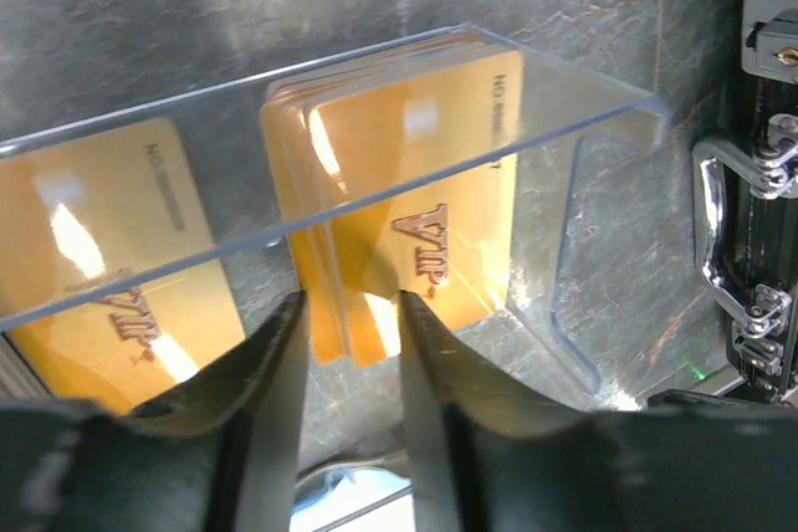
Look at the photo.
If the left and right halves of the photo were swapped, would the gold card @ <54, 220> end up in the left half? no
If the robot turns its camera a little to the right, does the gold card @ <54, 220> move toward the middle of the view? no
